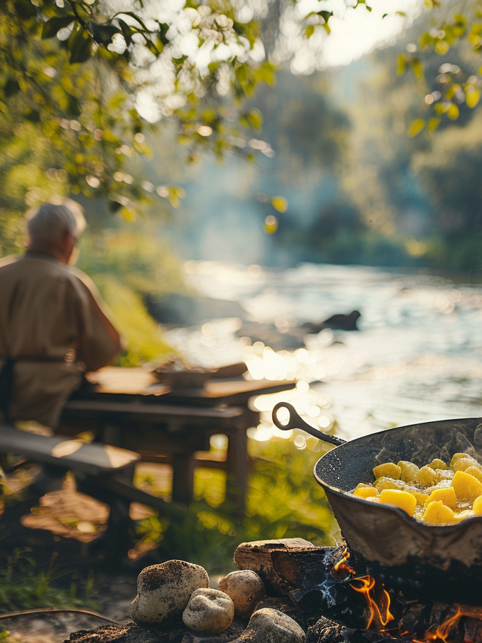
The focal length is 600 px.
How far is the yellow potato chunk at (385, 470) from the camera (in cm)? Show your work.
Edge pixels: (372, 470), (401, 471)
True size ≈ 11.3 cm
Size in the image = √((401 - 372)² + (471 - 470)²) = 29 px
Distance from the camera = focal length × true size / size in the image = 600 × 11.3 / 29 = 233.8 cm
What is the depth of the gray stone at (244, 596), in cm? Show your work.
Edge pixels: (222, 577), (249, 617)
True size ≈ 18.6 cm
Size in the image = √((249 - 222)² + (617 - 577)²) = 48 px
Distance from the camera = focal length × true size / size in the image = 600 × 18.6 / 48 = 232.5 cm
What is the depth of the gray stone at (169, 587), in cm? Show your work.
Edge pixels: (137, 586), (209, 586)
True size ≈ 26.1 cm
Size in the image = 209 - 137 = 72 px
Distance from the camera = focal length × true size / size in the image = 600 × 26.1 / 72 = 217.5 cm
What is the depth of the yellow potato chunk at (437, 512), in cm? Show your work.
Edge pixels: (422, 517), (455, 517)
True size ≈ 9.8 cm
Size in the image = 455 - 422 = 33 px
Distance from the camera = focal length × true size / size in the image = 600 × 9.8 / 33 = 178.2 cm
